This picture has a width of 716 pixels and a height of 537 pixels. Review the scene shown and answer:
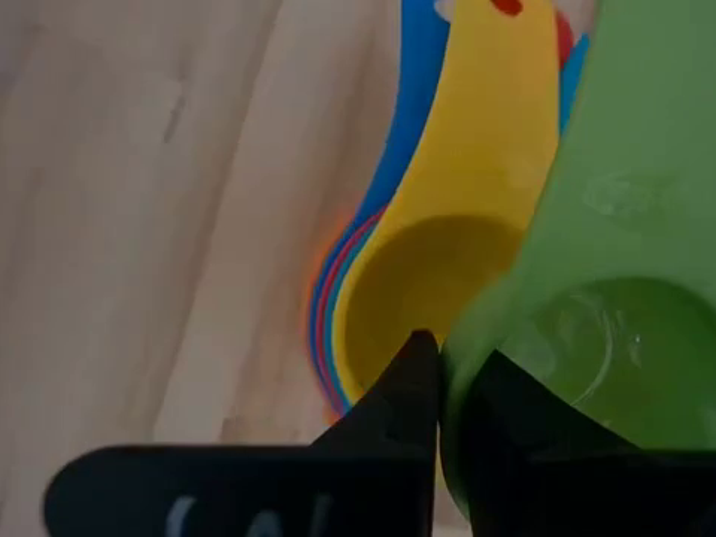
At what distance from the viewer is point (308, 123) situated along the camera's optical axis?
0.582 feet

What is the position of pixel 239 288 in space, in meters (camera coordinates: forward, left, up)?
(0.179, 0.042, -0.007)

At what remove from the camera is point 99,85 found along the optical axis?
0.164m

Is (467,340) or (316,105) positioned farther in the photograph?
(316,105)

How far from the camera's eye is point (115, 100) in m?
0.165

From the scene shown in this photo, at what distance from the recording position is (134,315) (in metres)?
0.173

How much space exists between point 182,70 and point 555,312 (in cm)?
14.2

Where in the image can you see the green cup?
(642,328)

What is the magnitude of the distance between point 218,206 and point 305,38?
67mm

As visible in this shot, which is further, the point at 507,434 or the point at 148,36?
the point at 148,36

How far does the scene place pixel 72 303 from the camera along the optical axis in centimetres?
16.9

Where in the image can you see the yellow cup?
[425,284]

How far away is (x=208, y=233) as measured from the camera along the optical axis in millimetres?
175

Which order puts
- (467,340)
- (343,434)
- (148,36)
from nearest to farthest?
(343,434)
(467,340)
(148,36)

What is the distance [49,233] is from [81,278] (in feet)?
0.055

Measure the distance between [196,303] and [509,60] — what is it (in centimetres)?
12.9

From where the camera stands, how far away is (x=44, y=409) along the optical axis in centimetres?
17.1

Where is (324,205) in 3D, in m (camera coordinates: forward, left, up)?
(0.182, 0.012, 0.024)

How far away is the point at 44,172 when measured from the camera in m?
0.163
